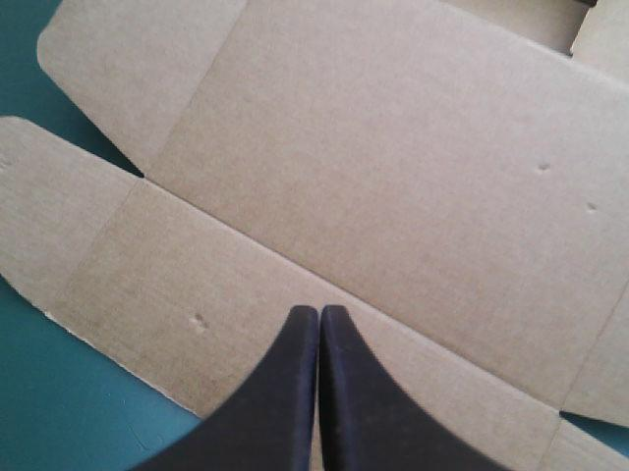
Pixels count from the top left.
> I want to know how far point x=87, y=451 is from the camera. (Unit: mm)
266
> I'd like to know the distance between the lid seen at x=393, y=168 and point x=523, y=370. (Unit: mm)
144
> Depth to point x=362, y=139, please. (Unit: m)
0.32
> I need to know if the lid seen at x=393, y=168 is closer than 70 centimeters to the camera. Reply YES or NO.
YES
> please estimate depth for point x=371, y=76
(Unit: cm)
33
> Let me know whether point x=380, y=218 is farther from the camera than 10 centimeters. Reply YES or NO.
YES
